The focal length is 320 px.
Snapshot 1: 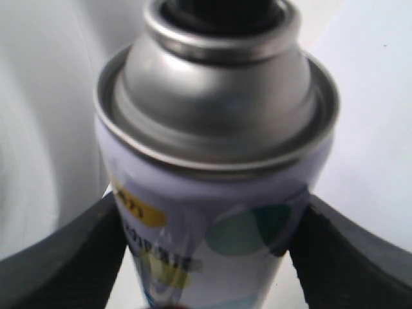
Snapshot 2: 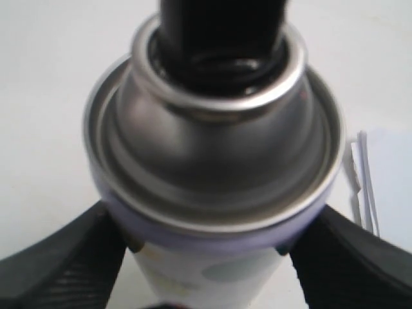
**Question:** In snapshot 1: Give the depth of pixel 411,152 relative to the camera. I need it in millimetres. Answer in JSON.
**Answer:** {"result_mm": 183}

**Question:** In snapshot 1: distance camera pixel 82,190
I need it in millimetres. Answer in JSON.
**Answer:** {"result_mm": 959}

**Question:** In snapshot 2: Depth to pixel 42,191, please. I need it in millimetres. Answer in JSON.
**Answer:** {"result_mm": 259}

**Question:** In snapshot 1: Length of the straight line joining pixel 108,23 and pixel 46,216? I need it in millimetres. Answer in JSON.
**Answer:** {"result_mm": 609}

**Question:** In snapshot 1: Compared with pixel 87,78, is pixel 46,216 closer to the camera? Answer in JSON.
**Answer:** {"result": false}

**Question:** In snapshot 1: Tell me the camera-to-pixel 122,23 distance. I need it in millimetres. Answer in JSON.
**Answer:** {"result_mm": 694}

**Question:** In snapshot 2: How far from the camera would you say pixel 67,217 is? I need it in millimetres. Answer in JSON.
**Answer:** {"result_mm": 247}

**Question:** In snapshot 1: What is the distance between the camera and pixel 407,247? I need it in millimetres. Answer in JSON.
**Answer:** {"result_mm": 175}

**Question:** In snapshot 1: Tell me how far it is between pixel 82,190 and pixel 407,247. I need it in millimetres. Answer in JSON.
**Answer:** {"result_mm": 923}

